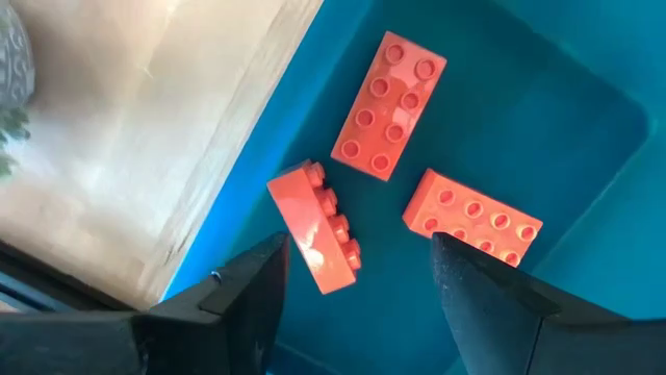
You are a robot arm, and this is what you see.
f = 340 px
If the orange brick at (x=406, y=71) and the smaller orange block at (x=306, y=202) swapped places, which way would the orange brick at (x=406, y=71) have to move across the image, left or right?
Left.

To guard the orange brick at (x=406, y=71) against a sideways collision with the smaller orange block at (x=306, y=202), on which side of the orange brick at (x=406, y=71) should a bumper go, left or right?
Left.

